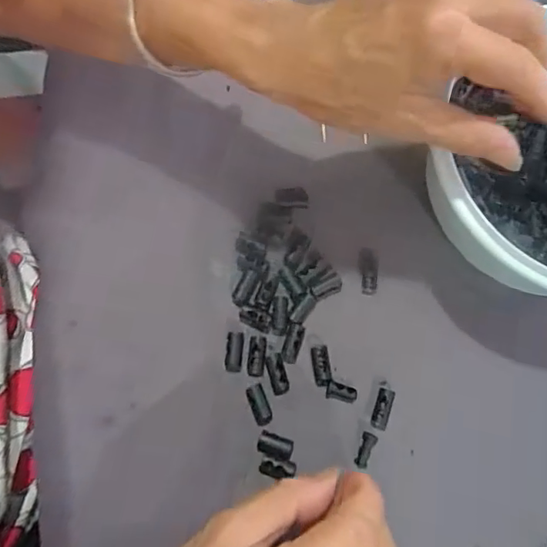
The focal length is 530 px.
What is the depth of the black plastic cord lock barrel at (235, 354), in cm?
29.1
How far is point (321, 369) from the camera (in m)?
0.291
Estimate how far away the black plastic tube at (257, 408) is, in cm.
28.5
